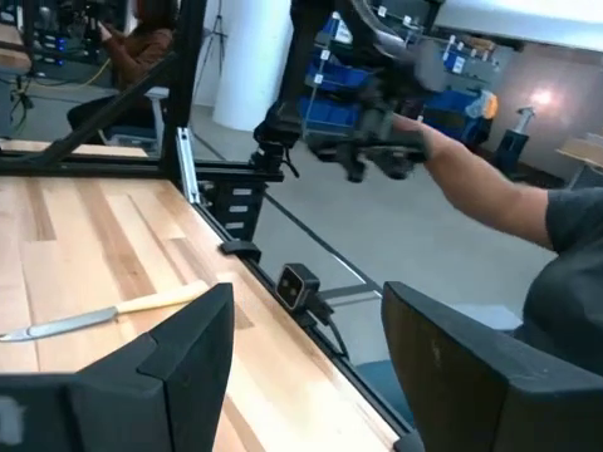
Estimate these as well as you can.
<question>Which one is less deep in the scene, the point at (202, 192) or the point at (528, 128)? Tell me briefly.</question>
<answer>The point at (202, 192) is nearer.</answer>
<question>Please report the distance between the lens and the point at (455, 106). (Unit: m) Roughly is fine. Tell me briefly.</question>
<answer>Estimated at 4.8 metres.</answer>
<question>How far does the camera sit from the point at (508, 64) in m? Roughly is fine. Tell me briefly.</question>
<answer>Its depth is about 4.5 metres.</answer>
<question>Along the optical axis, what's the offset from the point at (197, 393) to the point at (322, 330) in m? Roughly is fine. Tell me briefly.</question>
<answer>The point at (322, 330) is farther by 0.4 metres.</answer>
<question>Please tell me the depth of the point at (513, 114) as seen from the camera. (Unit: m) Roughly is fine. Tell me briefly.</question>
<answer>Maybe 4.5 metres.</answer>
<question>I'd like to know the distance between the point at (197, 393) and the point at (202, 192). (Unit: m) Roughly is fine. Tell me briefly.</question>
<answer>The distance is about 0.8 metres.</answer>
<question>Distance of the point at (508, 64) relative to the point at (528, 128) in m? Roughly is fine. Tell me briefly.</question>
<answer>roughly 0.7 metres</answer>
